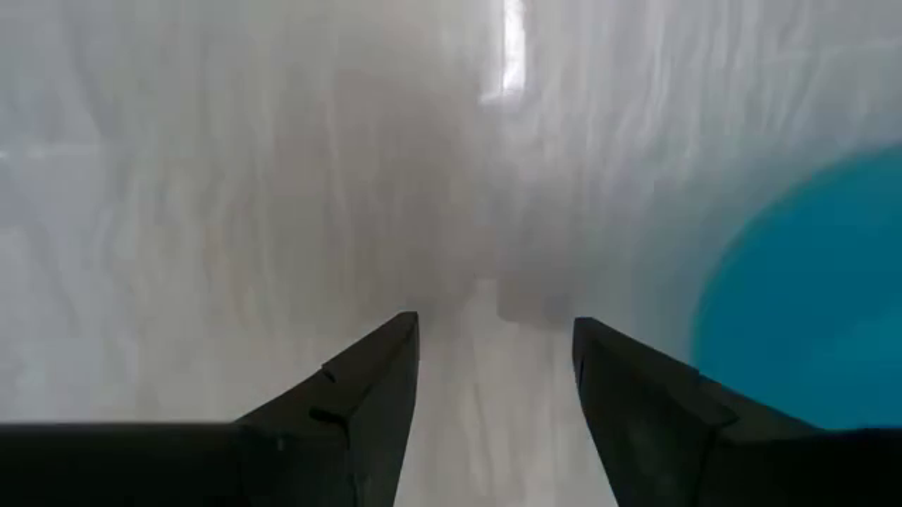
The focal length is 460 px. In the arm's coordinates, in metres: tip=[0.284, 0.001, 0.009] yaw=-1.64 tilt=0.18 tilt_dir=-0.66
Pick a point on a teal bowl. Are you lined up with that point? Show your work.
Teal bowl: pixel (804, 317)
Where the gripper would land: (495, 332)
Gap right in the picture ≈ 0.078 m
Gap up in the picture ≈ 0.001 m
Picture right, in the arm's axes = (cos(yaw), sin(yaw)) = (cos(-1.64), sin(-1.64)) = (-0.069, -0.998)
Picture up, in the arm's axes = (-sin(yaw), cos(yaw)) = (0.998, -0.069)
Move = gap right × picture right + gap up × picture up = 0.078 × (-0.069, -0.998) + 0.001 × (0.998, -0.069) = (-0.004, -0.078) m
Goal = tip + move = (0.284, 0.001) + (-0.004, -0.078) = (0.280, -0.077) m
Distance to move = √((-0.004)² + (-0.078)²) = 0.078 m
Lined up (within 0.02 m)? 0.078 ≥ 0.02, so no
